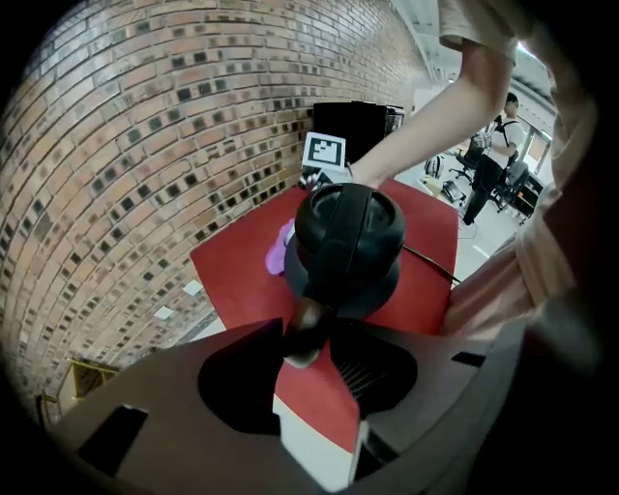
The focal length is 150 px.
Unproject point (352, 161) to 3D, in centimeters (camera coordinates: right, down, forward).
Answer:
(26.2, -43.6, 70.8)

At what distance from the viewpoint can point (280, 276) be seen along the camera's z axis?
31.5 cm

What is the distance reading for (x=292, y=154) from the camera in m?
0.744

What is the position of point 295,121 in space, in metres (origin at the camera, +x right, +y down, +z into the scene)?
(-0.044, -0.634, 0.632)

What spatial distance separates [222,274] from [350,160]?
0.790 metres

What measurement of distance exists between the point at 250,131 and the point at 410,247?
729 mm

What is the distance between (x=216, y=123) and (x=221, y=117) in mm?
32

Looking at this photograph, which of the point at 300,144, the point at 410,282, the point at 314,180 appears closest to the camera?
the point at 314,180

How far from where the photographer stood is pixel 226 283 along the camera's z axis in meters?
0.308

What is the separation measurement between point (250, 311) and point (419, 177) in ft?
6.150

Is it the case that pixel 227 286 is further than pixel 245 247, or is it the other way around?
pixel 245 247

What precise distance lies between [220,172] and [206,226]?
0.252 m

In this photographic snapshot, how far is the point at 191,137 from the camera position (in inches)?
14.49

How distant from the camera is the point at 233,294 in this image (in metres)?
0.291

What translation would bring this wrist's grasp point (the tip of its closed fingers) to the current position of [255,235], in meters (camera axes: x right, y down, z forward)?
(-0.145, -0.073, 0.291)

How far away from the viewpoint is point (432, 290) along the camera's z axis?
0.254 meters

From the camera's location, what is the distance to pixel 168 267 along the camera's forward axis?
526 mm

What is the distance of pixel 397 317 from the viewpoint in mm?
233

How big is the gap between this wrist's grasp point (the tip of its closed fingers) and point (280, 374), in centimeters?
19.5

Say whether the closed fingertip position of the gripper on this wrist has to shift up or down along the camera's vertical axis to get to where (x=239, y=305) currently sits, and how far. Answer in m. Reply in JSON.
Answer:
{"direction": "down", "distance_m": 0.079}

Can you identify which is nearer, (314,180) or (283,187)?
(314,180)

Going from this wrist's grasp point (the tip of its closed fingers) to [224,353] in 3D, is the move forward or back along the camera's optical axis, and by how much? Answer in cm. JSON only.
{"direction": "back", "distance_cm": 6.2}

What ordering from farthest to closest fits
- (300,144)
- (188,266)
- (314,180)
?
(300,144), (188,266), (314,180)

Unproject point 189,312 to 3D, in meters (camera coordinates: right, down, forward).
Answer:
(-0.717, 0.441, 0.718)

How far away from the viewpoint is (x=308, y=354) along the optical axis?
0.249ft

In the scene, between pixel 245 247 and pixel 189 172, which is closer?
pixel 245 247

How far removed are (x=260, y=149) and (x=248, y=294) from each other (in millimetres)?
633
